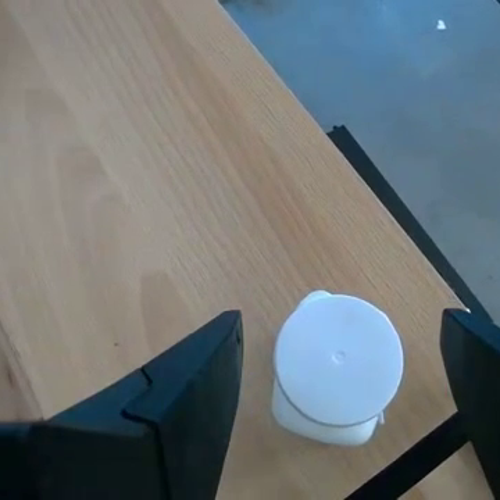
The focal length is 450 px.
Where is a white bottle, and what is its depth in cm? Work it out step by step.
Location: (339, 346)
Opposite edges: (273, 356), (398, 381)
Span in the image = √((398 − 273)² + (381 − 356)²) = 127 px
Physical span ≈ 3.8 cm
Distance = focal length × physical span / span in the image = 450 × 3.8 / 127 = 13.5 cm
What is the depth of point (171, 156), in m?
0.255
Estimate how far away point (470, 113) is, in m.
1.461
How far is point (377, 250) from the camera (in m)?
0.239
